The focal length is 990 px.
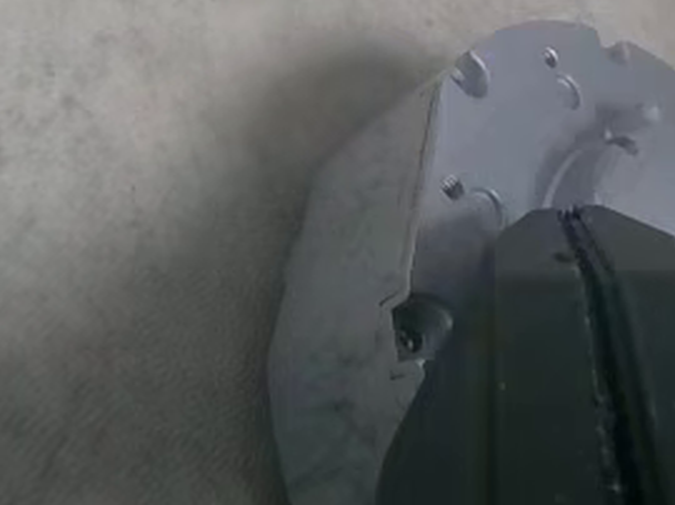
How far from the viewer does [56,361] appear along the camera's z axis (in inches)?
4.05

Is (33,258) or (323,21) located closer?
(33,258)

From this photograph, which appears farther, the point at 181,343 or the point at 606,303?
the point at 181,343

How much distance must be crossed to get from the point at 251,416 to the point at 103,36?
0.05 metres

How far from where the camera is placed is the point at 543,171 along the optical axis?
0.360ft

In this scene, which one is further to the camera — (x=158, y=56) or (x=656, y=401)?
(x=158, y=56)

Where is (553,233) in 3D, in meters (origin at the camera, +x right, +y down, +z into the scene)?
(0.020, -0.002, 0.088)

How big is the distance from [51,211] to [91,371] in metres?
0.02

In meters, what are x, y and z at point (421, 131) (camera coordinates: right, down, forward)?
(0.009, -0.013, 0.106)

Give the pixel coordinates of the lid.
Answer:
(658, 208)

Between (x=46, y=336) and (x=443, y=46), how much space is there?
0.08m

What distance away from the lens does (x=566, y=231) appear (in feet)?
0.29

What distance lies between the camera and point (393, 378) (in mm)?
90

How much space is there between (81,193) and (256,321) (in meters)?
0.02

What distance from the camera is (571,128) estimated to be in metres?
0.12

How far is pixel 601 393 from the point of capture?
0.07 metres

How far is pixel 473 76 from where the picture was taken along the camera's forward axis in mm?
114

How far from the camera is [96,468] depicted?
0.10 m
